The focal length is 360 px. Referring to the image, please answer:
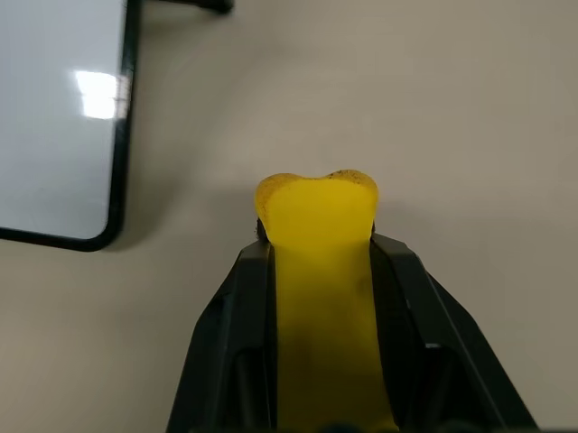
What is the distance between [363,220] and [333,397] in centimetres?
4.2

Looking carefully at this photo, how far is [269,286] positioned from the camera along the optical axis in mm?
76

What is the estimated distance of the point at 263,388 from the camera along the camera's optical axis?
0.063 meters

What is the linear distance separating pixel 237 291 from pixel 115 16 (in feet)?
0.352

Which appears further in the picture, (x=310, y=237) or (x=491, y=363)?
(x=310, y=237)

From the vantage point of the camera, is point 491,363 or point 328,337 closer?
point 491,363

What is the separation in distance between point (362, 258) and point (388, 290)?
0.014 m

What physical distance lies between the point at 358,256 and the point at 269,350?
0.035 metres

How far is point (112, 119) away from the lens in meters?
0.123

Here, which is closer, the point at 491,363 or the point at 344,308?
the point at 491,363

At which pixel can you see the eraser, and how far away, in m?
(317,270), 0.087 m

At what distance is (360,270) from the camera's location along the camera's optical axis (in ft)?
0.288

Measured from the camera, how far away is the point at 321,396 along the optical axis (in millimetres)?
78

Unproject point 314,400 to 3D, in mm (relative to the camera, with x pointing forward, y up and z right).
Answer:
(78, -40, 7)

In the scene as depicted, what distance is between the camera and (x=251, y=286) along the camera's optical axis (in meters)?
0.072

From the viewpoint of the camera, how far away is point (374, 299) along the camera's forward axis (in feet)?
0.283

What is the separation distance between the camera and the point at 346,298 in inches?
3.39

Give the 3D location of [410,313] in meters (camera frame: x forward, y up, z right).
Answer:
(0.065, -0.018, 0.023)
